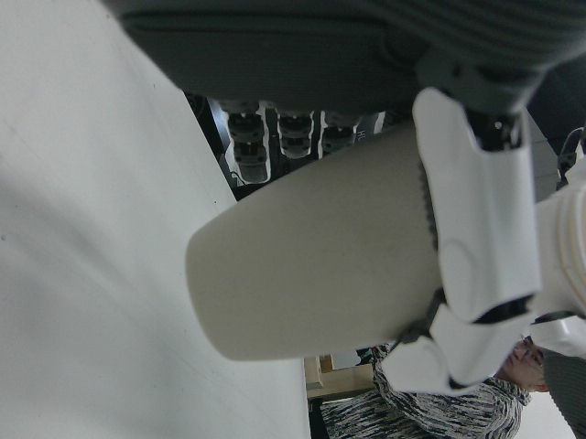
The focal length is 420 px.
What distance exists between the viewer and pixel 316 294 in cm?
11.6

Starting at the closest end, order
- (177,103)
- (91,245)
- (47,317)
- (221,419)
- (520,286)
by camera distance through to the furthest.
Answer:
(520,286), (47,317), (91,245), (221,419), (177,103)

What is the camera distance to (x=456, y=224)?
0.08 meters

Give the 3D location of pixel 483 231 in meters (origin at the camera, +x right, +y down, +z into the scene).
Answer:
(0.034, 0.003, 0.076)

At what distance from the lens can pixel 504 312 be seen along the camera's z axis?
8.1 cm

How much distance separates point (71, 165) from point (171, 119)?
0.863ft

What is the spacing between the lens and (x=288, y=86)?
86mm

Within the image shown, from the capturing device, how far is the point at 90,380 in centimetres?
30.8

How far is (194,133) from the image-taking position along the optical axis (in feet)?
2.20

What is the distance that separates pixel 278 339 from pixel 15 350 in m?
0.20

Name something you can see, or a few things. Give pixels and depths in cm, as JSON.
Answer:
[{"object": "beige cup", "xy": [321, 256], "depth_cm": 11.3}]

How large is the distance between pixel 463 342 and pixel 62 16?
0.41 metres

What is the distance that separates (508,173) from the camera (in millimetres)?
73

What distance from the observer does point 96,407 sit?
30.9 centimetres

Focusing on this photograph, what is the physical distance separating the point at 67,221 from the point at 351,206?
0.28 meters

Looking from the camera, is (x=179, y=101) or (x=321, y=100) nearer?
(x=321, y=100)

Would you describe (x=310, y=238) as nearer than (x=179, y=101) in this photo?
Yes

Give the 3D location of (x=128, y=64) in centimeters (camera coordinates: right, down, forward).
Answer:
(-18.7, -17.3, 47.7)
